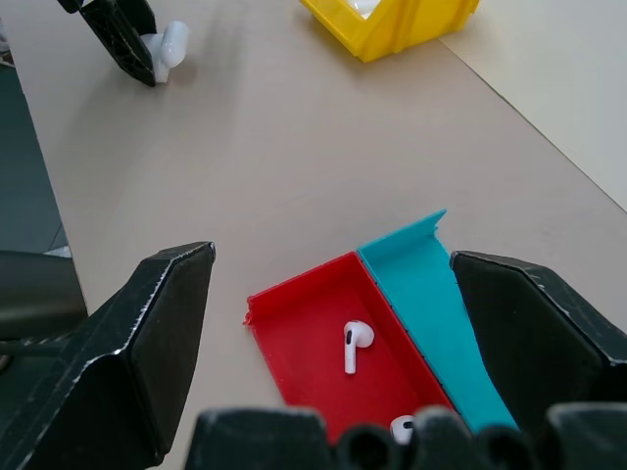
### Depth of the spot at column 483, row 178 from the viewer? Roughly is fine.
Roughly 295 mm.

### How far would I have to move to get from the spot at column 173, row 419 to the spot at column 170, row 65 in a straight line? Roughly is fine.
Roughly 313 mm.

### Tell which is farther away: the spot at column 535, row 305 or the spot at column 428, row 240.
The spot at column 428, row 240.

